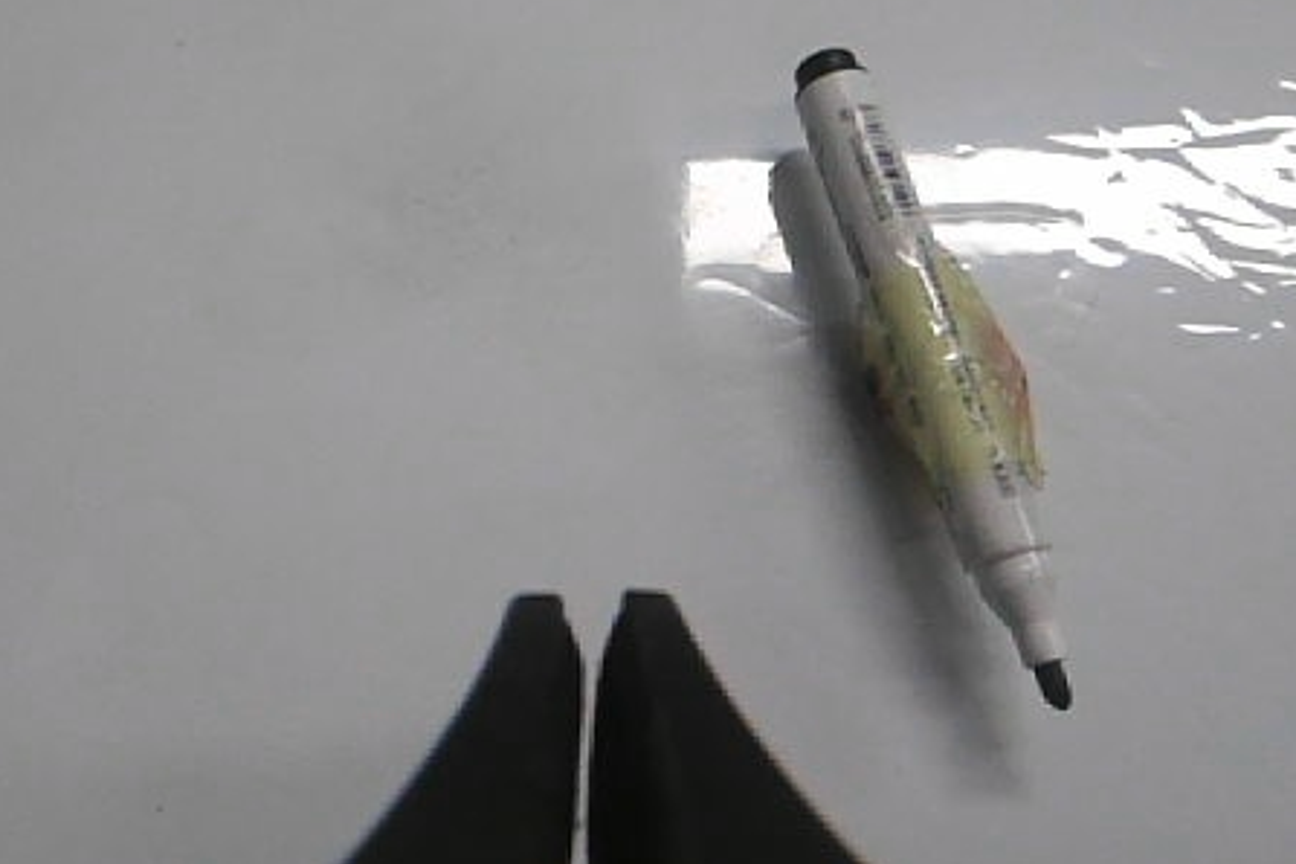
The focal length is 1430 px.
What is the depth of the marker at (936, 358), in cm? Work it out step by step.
True span ≈ 10.6 cm
Edges: (797, 89), (1054, 586)
Apparent span = √((1054 − 797)² + (586 − 89)²) = 560 px
Depth = focal length × true span / apparent span = 1430 × 10.6 / 560 = 27.1 cm
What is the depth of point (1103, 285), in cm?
29.3
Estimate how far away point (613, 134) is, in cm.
30.6
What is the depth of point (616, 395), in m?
0.280
